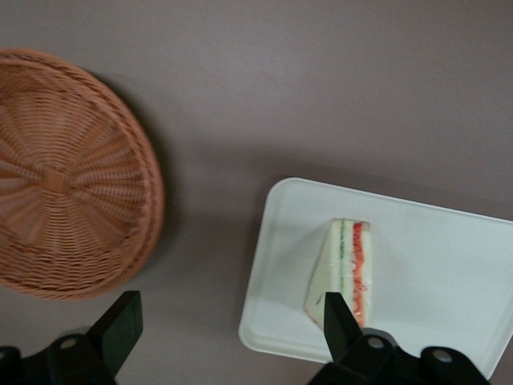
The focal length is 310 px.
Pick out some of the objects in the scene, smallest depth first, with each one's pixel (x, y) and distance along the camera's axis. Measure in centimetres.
1. sandwich: [343, 265]; 37.1 cm
2. brown wicker basket: [82, 201]; 39.6 cm
3. white rectangular tray: [441, 277]; 42.5 cm

